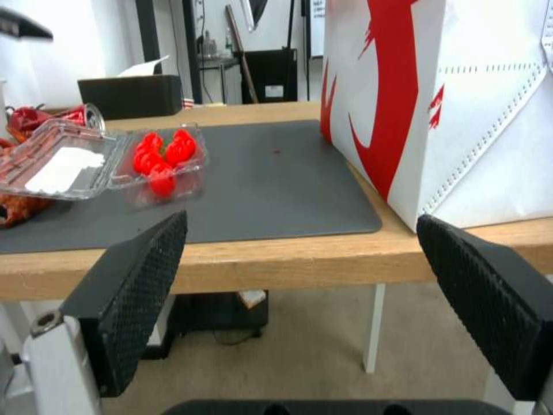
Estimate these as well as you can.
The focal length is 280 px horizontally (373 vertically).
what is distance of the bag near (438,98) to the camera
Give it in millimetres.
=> Around 195 mm.
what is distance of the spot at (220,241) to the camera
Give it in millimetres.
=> Around 234 mm.
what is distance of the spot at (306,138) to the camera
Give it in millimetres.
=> Around 479 mm.
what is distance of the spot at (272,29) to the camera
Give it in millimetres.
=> Around 2590 mm.
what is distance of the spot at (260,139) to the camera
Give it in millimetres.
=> Around 483 mm.
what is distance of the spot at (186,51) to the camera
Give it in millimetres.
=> Around 1314 mm.
